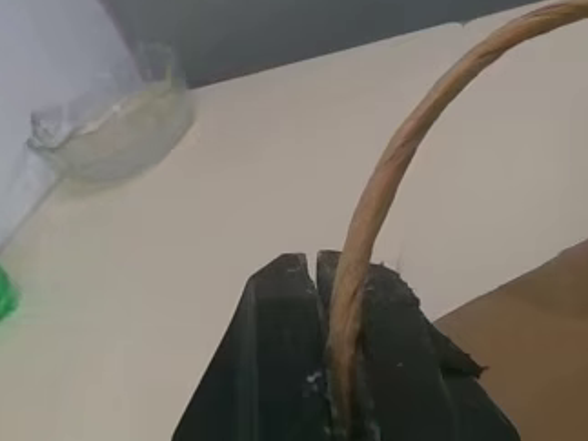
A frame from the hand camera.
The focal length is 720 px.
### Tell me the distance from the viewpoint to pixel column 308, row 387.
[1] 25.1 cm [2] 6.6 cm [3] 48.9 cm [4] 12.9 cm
[2] 6.6 cm

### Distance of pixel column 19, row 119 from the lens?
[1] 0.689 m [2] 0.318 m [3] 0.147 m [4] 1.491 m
[1] 0.689 m

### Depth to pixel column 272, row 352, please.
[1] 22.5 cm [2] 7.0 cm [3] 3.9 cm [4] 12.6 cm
[2] 7.0 cm

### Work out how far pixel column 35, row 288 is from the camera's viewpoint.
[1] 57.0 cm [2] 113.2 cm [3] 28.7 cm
[1] 57.0 cm

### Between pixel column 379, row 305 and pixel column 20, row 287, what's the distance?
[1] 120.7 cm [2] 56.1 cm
[2] 56.1 cm

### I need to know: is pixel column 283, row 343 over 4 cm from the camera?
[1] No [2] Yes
[2] Yes

